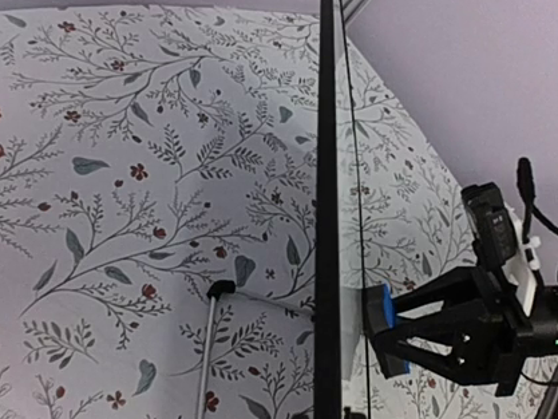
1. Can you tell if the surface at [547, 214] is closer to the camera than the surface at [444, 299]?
Nope
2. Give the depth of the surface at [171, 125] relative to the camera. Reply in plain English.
0.435 meters from the camera.
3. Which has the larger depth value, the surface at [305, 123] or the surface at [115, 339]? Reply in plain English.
The surface at [305, 123] is more distant.
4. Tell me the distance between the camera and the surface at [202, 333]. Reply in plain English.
Looks like 0.340 meters.
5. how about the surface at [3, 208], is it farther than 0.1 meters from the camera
Yep
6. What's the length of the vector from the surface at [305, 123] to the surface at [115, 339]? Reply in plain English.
It's about 0.351 meters.
